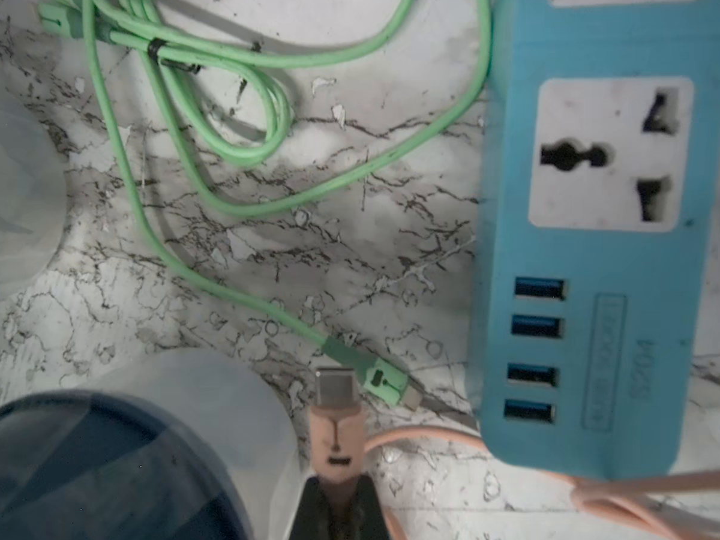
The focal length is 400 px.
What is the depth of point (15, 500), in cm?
6.9
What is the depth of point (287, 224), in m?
0.148
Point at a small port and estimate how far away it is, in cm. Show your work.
Position in the image: (547, 327)
Opposite edges: (512, 324), (563, 329)
Span in pixels = sqrt((563 - 512)**2 + (329 - 324)**2) = 51 px
Actual span ~ 1.3 cm
Depth = focal length * actual span / span in pixels = 400 * 1.3 / 51 = 10.2 cm
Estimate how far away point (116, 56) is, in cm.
15.5
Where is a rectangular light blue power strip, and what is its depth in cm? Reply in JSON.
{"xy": [619, 2], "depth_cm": 9.6}
